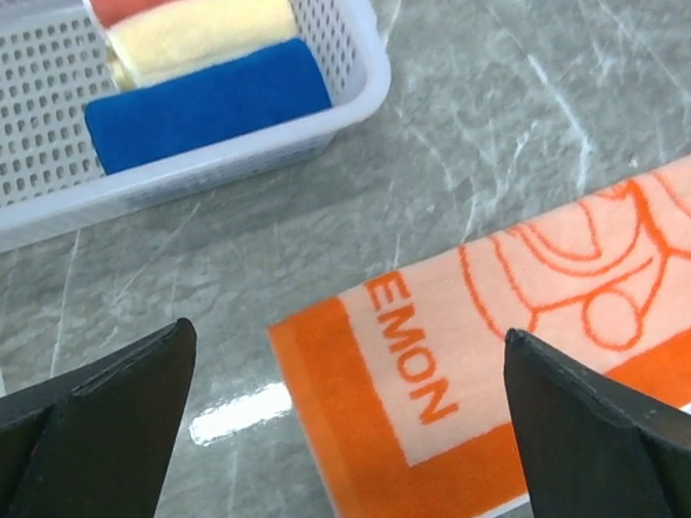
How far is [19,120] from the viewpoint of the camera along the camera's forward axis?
417mm

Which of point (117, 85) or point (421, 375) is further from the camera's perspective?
point (117, 85)

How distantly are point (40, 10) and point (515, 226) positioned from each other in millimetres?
414

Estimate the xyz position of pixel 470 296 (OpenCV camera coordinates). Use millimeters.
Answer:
(91, 27, 387)

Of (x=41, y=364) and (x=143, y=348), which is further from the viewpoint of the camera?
(x=41, y=364)

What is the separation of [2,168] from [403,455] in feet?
1.176

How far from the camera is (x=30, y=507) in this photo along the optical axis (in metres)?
0.081

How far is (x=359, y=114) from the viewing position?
0.317 m

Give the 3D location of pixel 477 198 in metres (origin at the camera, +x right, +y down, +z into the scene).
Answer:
(0.104, -0.047, 0.419)

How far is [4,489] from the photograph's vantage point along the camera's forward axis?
0.246ft

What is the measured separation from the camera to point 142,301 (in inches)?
15.16

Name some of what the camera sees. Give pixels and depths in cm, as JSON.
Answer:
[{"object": "blue roll", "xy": [208, 99], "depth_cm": 35.8}]

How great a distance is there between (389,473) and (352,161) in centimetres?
23.2

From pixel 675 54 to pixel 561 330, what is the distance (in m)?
0.290

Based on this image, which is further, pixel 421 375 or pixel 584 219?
pixel 584 219

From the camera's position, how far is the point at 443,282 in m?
0.387

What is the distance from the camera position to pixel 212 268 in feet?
1.294

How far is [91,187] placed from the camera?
0.296 m
